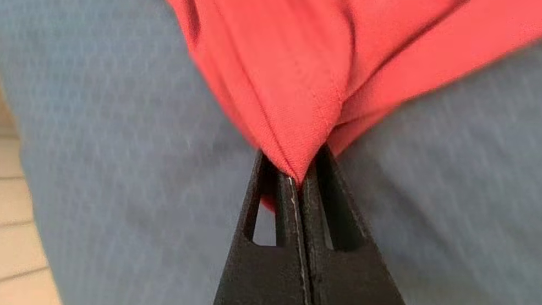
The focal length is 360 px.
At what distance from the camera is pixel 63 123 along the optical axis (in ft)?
0.560

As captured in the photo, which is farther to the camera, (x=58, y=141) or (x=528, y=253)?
(x=58, y=141)

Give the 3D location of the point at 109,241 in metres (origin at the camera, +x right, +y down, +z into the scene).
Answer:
(-0.073, 0.040, 0.160)

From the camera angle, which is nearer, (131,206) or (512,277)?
(512,277)

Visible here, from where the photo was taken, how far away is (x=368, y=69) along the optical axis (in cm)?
11.0

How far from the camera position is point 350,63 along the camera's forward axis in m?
0.110

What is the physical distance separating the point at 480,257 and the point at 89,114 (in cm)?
16.5

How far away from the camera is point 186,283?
5.75 inches

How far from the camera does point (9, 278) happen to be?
30.61 inches

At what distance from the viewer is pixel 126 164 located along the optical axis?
0.154m

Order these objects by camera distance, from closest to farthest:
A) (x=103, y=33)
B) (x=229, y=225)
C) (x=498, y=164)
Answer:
(x=498, y=164) → (x=229, y=225) → (x=103, y=33)

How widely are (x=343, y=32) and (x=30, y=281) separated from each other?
3.189 ft

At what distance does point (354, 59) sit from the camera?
0.363 ft

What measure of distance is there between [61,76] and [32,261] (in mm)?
860

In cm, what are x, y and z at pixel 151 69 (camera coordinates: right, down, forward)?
(-5.0, -3.5, 15.0)

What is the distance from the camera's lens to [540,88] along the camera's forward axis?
101mm

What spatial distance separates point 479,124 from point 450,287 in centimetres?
5.5

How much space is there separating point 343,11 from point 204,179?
0.078 metres

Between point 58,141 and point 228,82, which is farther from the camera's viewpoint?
point 58,141

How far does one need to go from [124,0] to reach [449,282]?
0.170m

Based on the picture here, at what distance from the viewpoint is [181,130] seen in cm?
14.4

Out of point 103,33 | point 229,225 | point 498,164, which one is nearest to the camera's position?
point 498,164

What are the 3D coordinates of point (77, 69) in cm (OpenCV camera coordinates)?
(-9.2, -4.0, 16.7)
